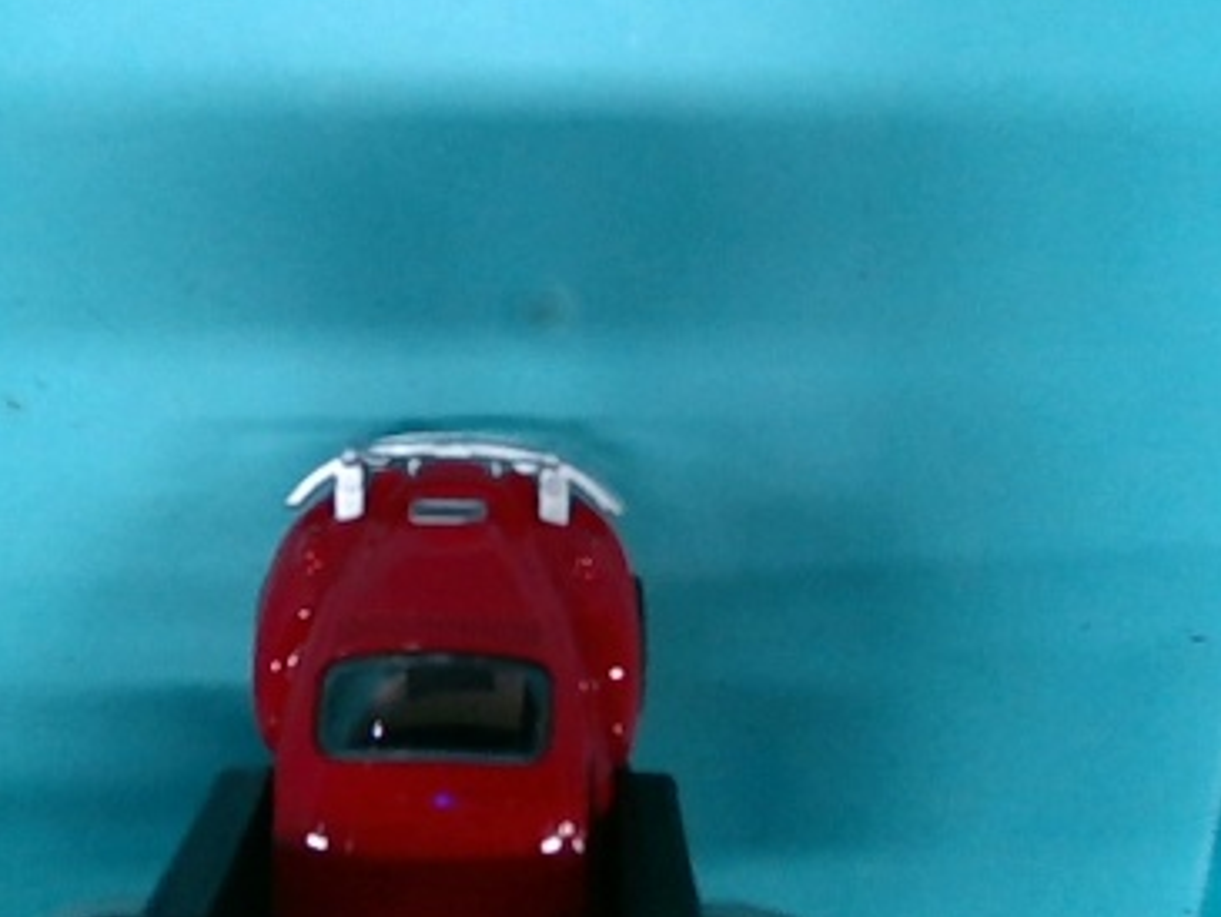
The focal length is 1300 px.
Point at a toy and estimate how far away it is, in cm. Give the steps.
Position in the image: (446, 694)
Opposite edges: (272, 804), (607, 804)
Size in the image = 607 - 272 = 335 px
Actual size ≈ 3.5 cm
Distance = focal length * actual size / size in the image = 1300 * 3.5 / 335 = 13.6 cm
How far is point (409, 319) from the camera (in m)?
0.168
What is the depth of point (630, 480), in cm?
17.7
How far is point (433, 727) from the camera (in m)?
0.137
